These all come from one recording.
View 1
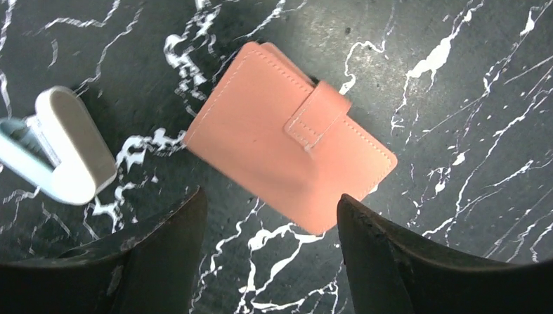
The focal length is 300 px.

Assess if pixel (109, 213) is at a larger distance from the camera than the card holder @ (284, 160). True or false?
True
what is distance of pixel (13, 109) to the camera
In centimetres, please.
About 18.7 cm from the camera.
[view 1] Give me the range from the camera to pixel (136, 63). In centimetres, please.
I'd say 17.8 cm.
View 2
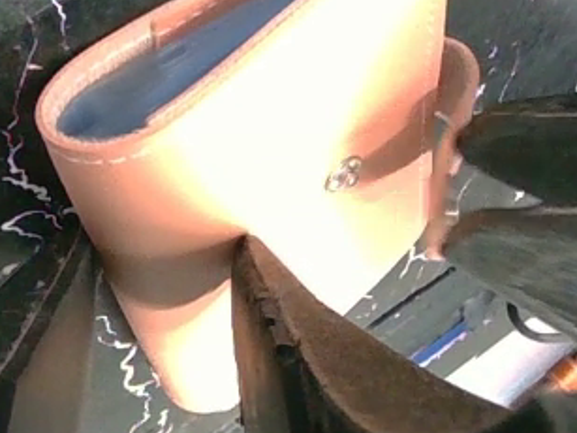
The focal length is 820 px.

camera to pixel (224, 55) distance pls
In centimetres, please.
It's roughly 11.4 cm from the lens.
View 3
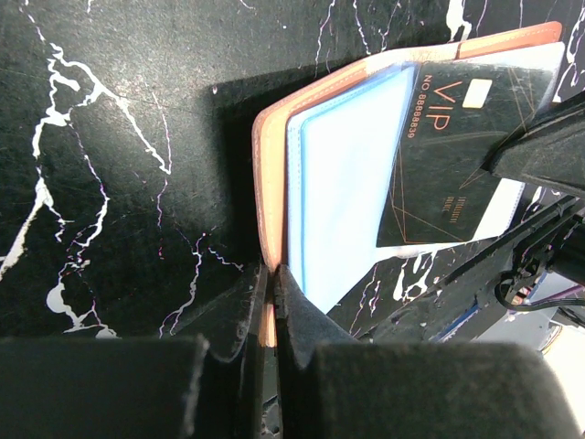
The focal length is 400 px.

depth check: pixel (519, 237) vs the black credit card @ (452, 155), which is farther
Pixel (519, 237) is the farther one.
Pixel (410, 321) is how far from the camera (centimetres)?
It's 29.1 cm away.
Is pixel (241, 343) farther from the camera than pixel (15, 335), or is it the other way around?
Probably pixel (15, 335).
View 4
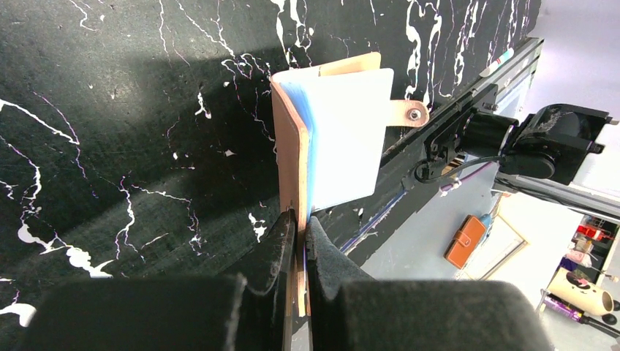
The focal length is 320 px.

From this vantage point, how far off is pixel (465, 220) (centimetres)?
I'd say 65.6 cm.
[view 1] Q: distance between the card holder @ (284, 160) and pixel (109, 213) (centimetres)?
Looks like 13.7 cm.
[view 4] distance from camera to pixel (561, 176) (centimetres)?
36.0 cm or so.
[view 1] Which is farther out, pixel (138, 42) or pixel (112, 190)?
Pixel (112, 190) is farther.
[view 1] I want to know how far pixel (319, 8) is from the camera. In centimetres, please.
Around 16.7 cm.
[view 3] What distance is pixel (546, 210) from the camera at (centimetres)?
I'd say 38.8 cm.
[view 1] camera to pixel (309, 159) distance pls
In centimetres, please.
Pixel (309, 159) sits about 17.1 cm away.
